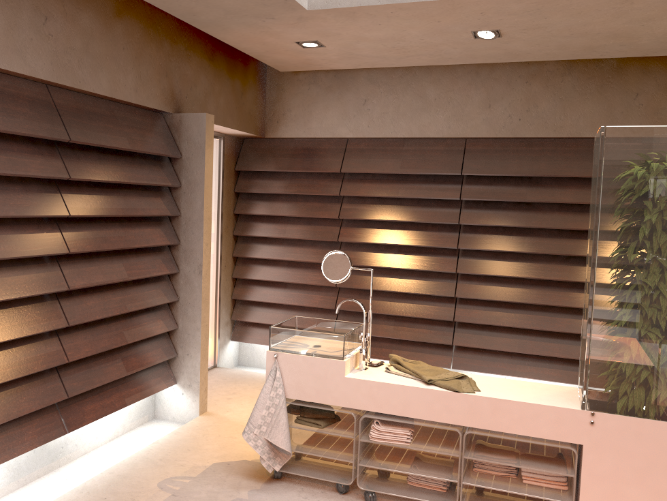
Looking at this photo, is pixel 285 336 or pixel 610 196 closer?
pixel 610 196

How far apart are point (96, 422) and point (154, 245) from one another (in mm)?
1112

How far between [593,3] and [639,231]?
1.29 metres

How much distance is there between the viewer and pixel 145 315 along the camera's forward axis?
3814 mm

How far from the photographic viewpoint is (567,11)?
10.4 ft

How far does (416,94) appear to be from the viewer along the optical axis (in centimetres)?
478

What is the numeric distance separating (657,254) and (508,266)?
6.98ft

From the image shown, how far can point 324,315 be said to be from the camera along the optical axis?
16.9 feet

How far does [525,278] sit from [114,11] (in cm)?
334

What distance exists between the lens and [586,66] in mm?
4356

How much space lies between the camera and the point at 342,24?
3.54 meters

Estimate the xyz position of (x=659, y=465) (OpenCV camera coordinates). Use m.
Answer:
(1.35, 0.89, 2.50)

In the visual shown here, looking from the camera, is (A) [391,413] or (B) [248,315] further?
(B) [248,315]

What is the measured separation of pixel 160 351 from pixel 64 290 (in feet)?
3.30

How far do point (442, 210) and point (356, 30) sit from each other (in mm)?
1650

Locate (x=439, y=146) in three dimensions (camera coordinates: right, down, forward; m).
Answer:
(0.84, -0.83, 4.79)

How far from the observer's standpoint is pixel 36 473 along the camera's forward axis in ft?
10.5

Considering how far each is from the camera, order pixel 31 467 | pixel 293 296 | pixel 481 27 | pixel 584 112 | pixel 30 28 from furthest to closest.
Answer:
pixel 293 296 > pixel 584 112 > pixel 481 27 > pixel 31 467 > pixel 30 28

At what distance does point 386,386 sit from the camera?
2.88 meters

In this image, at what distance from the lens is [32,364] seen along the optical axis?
9.61 ft

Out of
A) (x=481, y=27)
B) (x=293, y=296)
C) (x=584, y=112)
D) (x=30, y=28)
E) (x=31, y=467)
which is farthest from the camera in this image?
(x=293, y=296)

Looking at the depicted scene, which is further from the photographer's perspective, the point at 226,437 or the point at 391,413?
the point at 226,437

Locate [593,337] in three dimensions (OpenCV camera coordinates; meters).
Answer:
(1.10, 0.37, 2.56)
